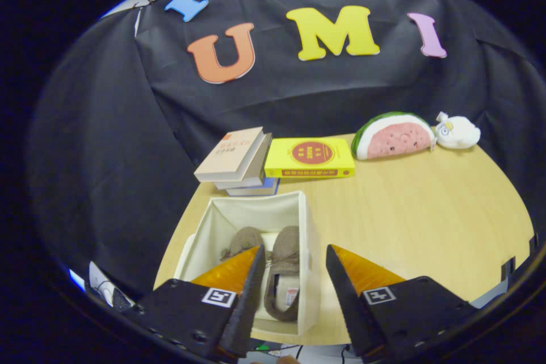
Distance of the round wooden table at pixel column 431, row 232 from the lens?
31.4 cm.
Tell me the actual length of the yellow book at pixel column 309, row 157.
26.2 cm.
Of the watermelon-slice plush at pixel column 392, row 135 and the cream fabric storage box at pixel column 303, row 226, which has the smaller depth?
The cream fabric storage box.
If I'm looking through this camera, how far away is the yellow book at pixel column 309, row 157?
54.7 cm.
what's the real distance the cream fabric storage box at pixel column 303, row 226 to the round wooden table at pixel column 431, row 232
31.8 cm.
